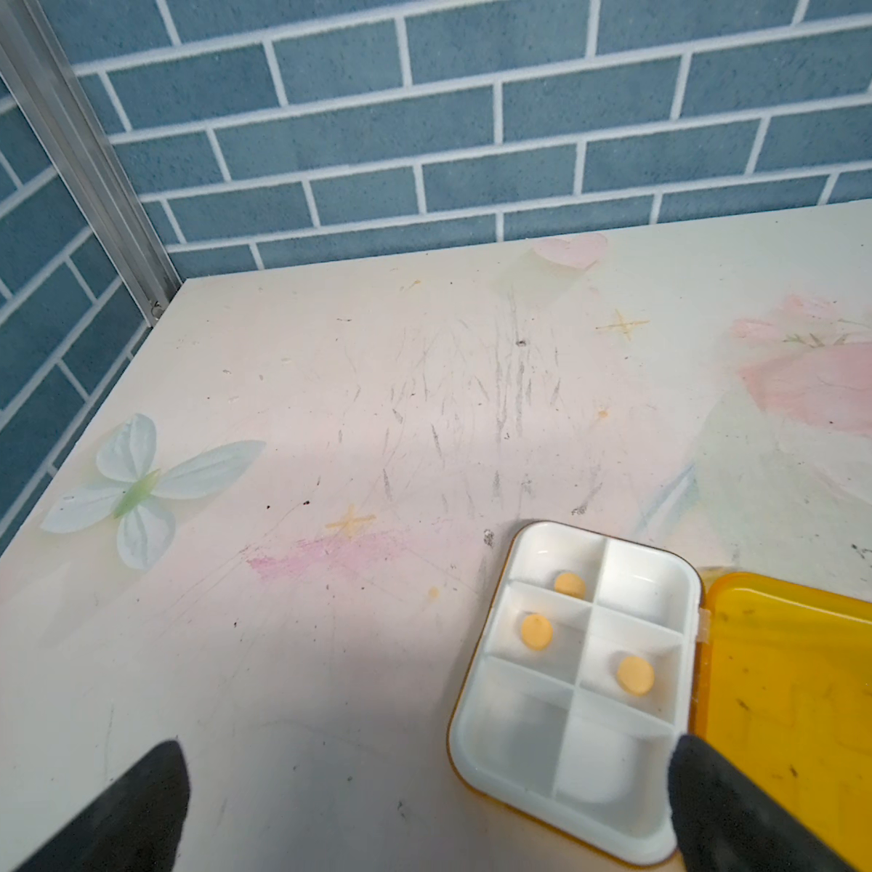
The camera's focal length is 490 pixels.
The lateral move that lines the hand up with the white tray at column 556, row 743 is 1.6 inches to the right.
The white tray at column 556, row 743 sits 6.1 inches from the camera.
